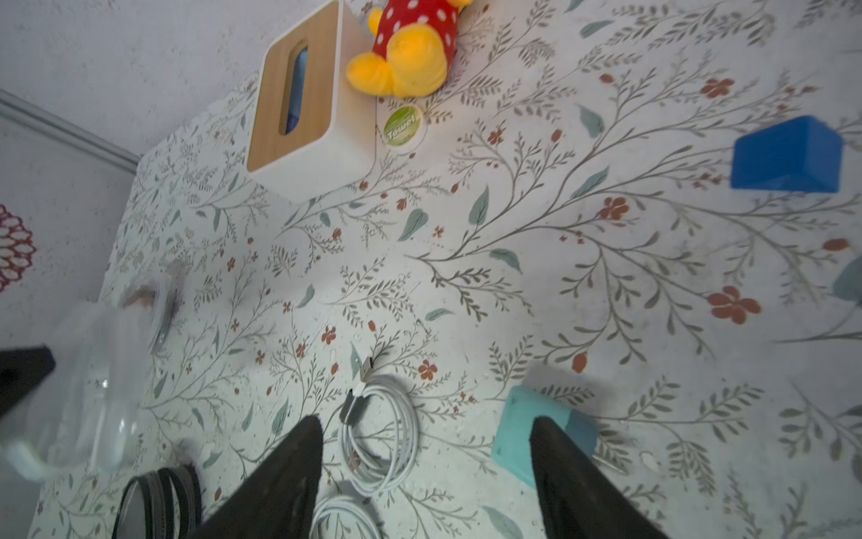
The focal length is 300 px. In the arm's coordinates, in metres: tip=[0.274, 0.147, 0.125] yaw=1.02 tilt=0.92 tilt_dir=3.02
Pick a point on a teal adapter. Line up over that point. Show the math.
Teal adapter: pixel (517, 434)
Spot straight below the gripper: (505, 413)
Error right in the picture ≈ 0.007 m
Error up in the picture ≈ -0.009 m
Picture right, in the arm's axes = (cos(yaw), sin(yaw)) = (cos(1.02), sin(1.02)) = (0.523, 0.852)
Picture up, in the arm's axes = (-sin(yaw), cos(yaw)) = (-0.852, 0.523)
Move = error right · picture right + error up · picture up = 0.007 · (0.523, 0.852) + (-0.009) · (-0.852, 0.523) = (0.011, 0.001) m
New position = tip + move = (0.274, 0.147) + (0.011, 0.001) = (0.285, 0.148) m
Length of the move = √(0.011² + 0.001²) = 0.011 m
Already lined up (within 0.02 m)? 0.011 < 0.02, so yes
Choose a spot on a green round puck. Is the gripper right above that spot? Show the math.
Green round puck: pixel (402, 124)
Spot straight below the gripper: (505, 413)
Error right in the picture ≈ -0.084 m
Error up in the picture ≈ 0.234 m
Picture right, in the arm's axes = (cos(yaw), sin(yaw)) = (cos(1.02), sin(1.02)) = (0.523, 0.852)
Picture up, in the arm's axes = (-sin(yaw), cos(yaw)) = (-0.852, 0.523)
Move = error right · picture right + error up · picture up = -0.084 · (0.523, 0.852) + 0.234 · (-0.852, 0.523) = (-0.243, 0.051) m
New position = tip + move = (0.274, 0.147) + (-0.243, 0.051) = (0.031, 0.198) m
Length of the move = √((-0.243)² + 0.051²) = 0.248 m
Lined up (within 0.02 m)? 0.248 ≥ 0.02, so no
